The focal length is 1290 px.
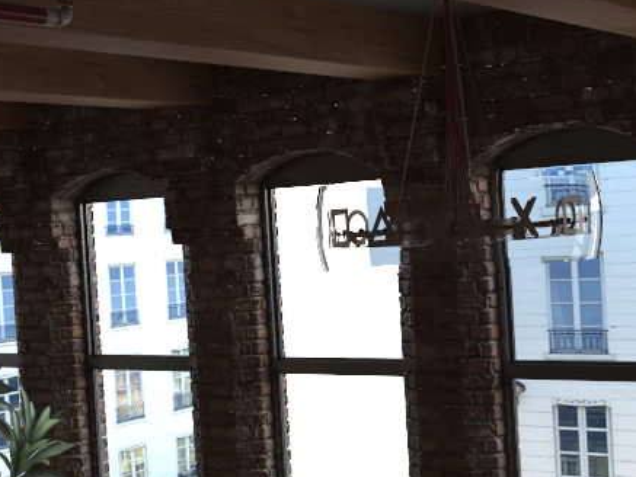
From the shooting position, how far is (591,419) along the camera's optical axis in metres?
5.90

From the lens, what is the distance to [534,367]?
19.9 ft

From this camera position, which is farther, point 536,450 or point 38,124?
point 38,124

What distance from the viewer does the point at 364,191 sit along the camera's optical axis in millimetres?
3344

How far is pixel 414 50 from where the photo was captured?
19.4 ft

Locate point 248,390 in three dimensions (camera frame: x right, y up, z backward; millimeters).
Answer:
(-373, -824, -7044)

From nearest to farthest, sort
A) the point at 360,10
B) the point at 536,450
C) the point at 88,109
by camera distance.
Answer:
1. the point at 360,10
2. the point at 536,450
3. the point at 88,109

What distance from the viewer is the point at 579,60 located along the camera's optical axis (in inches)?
222

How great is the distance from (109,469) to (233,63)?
351 cm

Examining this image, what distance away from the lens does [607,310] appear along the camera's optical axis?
5.86 meters

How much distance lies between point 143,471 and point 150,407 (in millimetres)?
395

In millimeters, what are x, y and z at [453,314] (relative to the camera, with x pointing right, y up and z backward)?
(650, -367, -6150)

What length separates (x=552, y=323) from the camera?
6037 millimetres

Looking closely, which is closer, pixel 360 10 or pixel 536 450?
pixel 360 10

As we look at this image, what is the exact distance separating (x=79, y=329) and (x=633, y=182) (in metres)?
3.72

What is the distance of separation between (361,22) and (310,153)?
4.33 feet

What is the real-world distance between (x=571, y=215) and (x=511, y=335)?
291 centimetres

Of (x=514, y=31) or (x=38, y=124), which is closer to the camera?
(x=514, y=31)

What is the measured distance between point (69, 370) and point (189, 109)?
2.00 metres

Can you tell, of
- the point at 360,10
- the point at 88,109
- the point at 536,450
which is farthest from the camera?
the point at 88,109

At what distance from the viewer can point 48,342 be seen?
7.97 metres

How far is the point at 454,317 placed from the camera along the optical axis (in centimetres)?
615

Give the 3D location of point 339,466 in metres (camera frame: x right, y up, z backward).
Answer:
(0.12, -1.21, -6.84)
